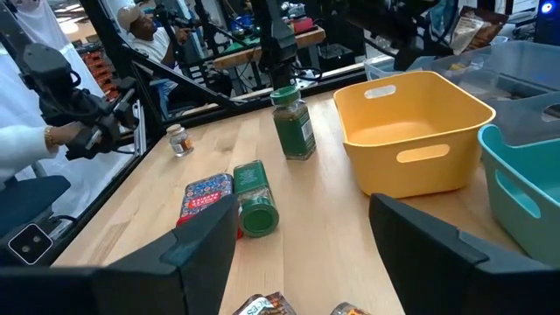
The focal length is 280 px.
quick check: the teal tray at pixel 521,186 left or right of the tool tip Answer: right
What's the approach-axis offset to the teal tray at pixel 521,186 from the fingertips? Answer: 7.4 centimetres
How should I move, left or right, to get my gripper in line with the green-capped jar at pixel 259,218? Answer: left
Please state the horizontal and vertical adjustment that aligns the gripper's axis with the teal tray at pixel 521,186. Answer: 15.4 centimetres right and 2.9 centimetres down
